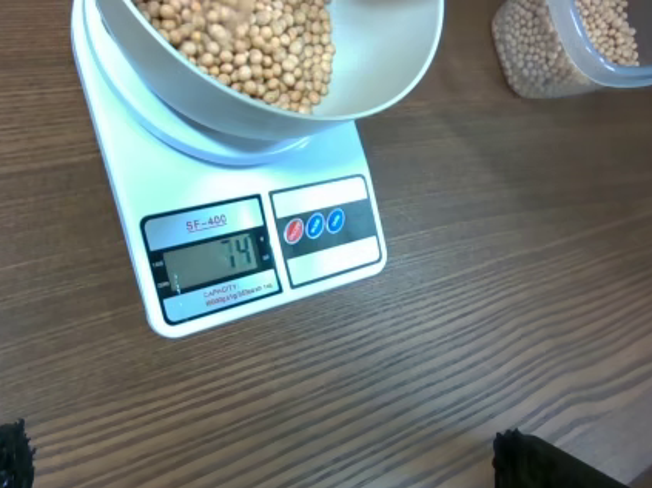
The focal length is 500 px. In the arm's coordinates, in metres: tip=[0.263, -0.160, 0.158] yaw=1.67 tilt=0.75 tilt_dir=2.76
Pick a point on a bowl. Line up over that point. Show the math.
Bowl: at (386, 30)
Where the gripper would land: (136, 403)
Offset right in the image ~ 0.105 m
Offset up in the image ~ 0.195 m
Image right, in the arm's axes = (cos(yaw), sin(yaw)) = (cos(1.67), sin(1.67)) = (-0.099, 0.995)
Image up, in the arm's axes = (-sin(yaw), cos(yaw)) = (-0.995, -0.099)
Move = offset right * image right + offset up * image up = 0.105 * (-0.099, 0.995) + 0.195 * (-0.995, -0.099) = (-0.204, 0.085) m
New position = tip + move = (0.263, -0.160) + (-0.204, 0.085) = (0.059, -0.075) m
Length of the move = sqrt((-0.204)**2 + 0.085**2) = 0.221 m
Lined up to begin with (within 0.02 m)? 0.221 >= 0.02, so no
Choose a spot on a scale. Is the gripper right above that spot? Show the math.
Scale: at (252, 217)
Where the gripper would land: (136, 403)
Offset right in the image ~ 0.052 m
Offset up in the image ~ 0.098 m
Image right, in the arm's axes = (cos(yaw), sin(yaw)) = (cos(1.67), sin(1.67)) = (-0.099, 0.995)
Image up, in the arm's axes = (-sin(yaw), cos(yaw)) = (-0.995, -0.099)
Move = offset right * image right + offset up * image up = 0.052 * (-0.099, 0.995) + 0.098 * (-0.995, -0.099) = (-0.103, 0.042) m
New position = tip + move = (0.263, -0.160) + (-0.103, 0.042) = (0.160, -0.118) m
Length of the move = sqrt((-0.103)**2 + 0.042**2) = 0.111 m
Lined up (within 0.02 m)? 0.111 >= 0.02, so no
